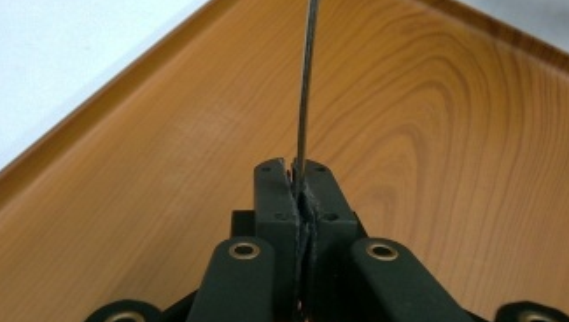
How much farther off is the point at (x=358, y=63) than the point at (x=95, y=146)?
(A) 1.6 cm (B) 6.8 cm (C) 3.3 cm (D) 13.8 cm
(B)
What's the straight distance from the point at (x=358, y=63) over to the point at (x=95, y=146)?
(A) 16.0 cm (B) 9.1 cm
(A)
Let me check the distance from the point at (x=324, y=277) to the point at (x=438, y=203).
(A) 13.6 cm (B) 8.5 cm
(A)
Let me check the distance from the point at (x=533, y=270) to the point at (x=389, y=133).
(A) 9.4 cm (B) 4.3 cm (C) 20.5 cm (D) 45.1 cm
(A)
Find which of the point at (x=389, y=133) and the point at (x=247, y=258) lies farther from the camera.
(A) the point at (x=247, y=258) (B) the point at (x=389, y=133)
(B)
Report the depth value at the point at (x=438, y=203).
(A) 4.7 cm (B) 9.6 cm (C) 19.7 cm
(C)
